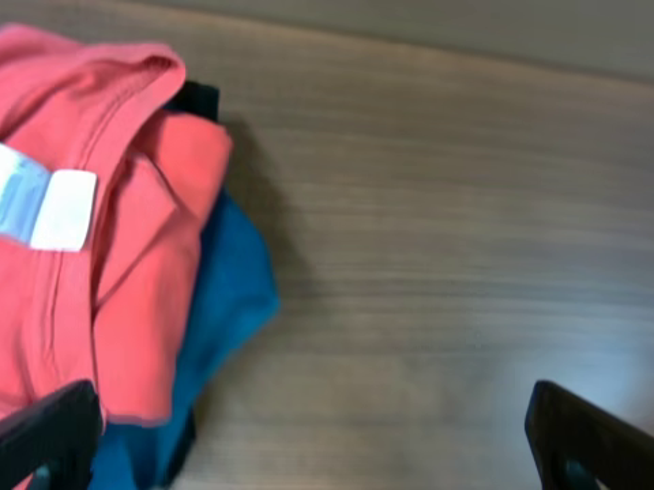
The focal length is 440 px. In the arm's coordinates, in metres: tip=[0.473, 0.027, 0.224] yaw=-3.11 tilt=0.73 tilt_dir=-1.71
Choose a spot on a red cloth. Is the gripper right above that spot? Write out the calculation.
Red cloth: pixel (11, 320)
Going straight down, the gripper lands at: (265, 375)
Offset right in the image ≈ -0.113 m
Offset up in the image ≈ 0.025 m
Image right, in the arm's axes = (cos(yaw), sin(yaw)) = (cos(-3.11), sin(-3.11)) = (-1.000, -0.032)
Image up, in the arm's axes = (-sin(yaw), cos(yaw)) = (0.032, -1.000)
Move = offset right × image right + offset up × image up = -0.113 × (-1.000, -0.032) + 0.025 × (0.032, -1.000) = (0.114, -0.021) m
Goal = tip + move = (0.473, 0.027) + (0.114, -0.021) = (0.587, 0.006) m
Distance to move = √(0.114² + (-0.021)²) = 0.116 m
Lined up (within 0.02 m)? 0.116 ≥ 0.02, so no
